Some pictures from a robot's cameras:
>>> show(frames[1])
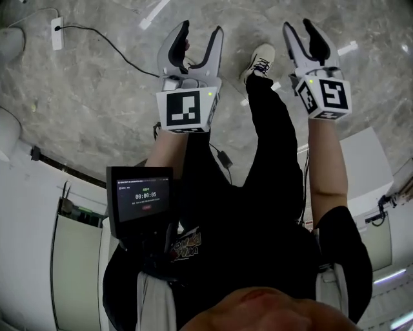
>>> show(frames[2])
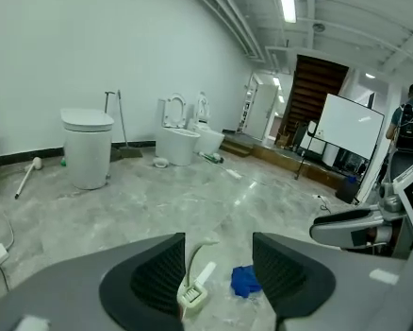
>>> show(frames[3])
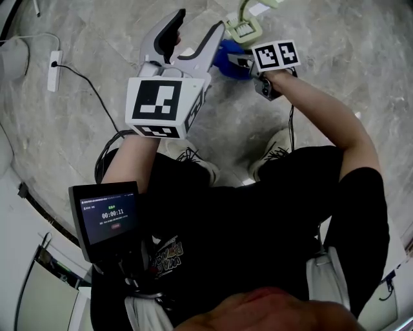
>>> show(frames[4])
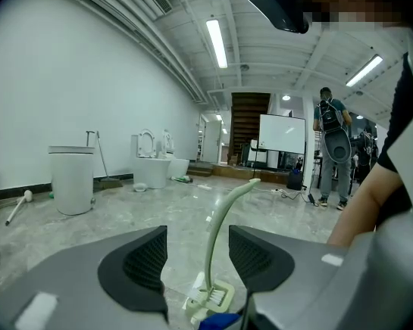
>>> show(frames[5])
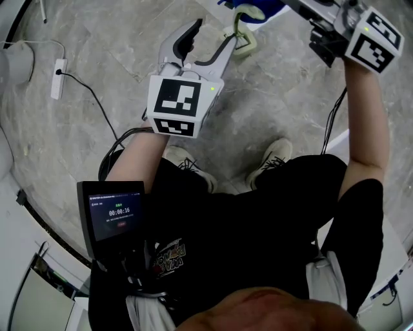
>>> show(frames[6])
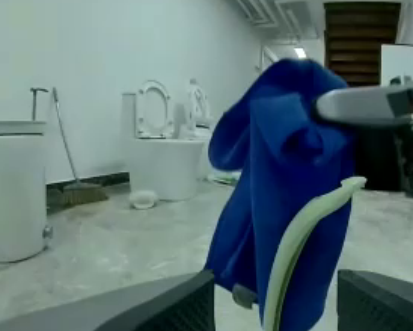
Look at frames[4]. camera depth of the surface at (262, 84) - 2.85 m
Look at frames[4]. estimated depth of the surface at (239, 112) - 4.02 m
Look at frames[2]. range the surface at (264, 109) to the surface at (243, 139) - 1.83 m
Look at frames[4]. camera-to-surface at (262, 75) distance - 2.51 m
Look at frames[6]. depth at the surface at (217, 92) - 3.15 m
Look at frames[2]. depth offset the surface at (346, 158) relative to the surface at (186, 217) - 2.60 m
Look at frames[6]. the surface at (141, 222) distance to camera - 1.15 m
